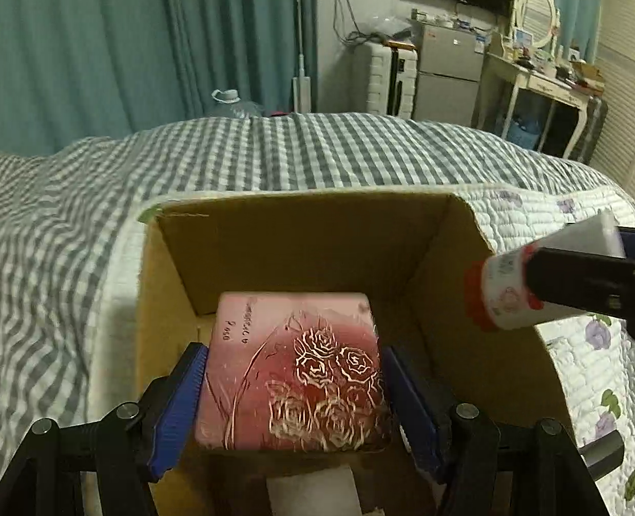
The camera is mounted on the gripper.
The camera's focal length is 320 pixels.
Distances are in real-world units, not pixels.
Between the spot at pixel (412, 222) and the spot at pixel (119, 178), the distance is 32.4 cm.
In this image, the depth of the spot at pixel (266, 511) is roughly 15.2 cm.
For the spot at pixel (412, 222) versus the spot at pixel (119, 178), the deeper object is the spot at pixel (119, 178).
The spot at pixel (497, 264) sits 13.0 cm from the camera.
The distance from the camera to the spot at pixel (411, 276) exceeds that to the spot at pixel (399, 236) by 4.1 cm.
